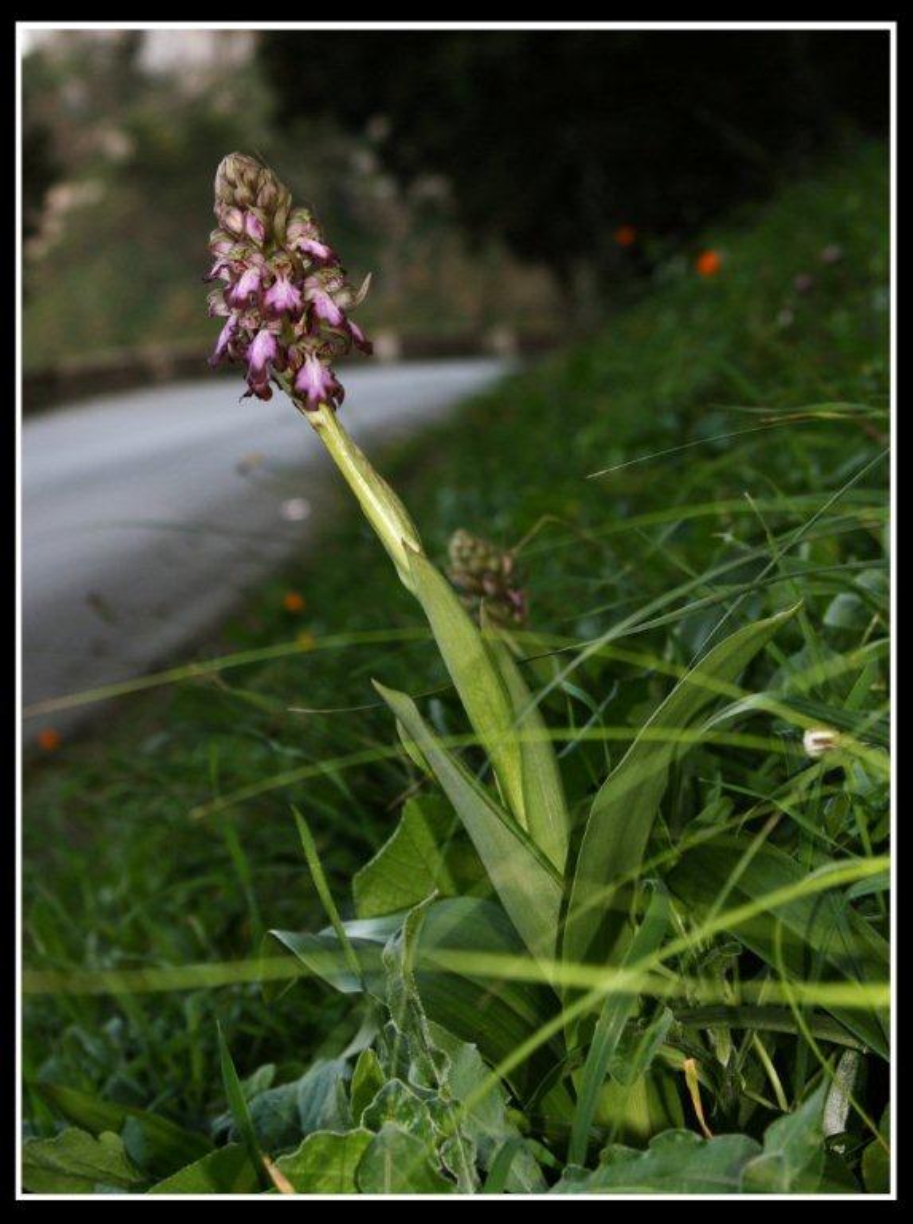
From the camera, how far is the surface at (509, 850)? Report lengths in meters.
About 0.844 m.
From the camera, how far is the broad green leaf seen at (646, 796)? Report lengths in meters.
About 0.843 m.
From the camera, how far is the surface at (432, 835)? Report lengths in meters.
About 0.917 m.
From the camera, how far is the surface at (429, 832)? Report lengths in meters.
About 0.912 m.
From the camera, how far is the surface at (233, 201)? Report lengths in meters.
About 0.841 m.
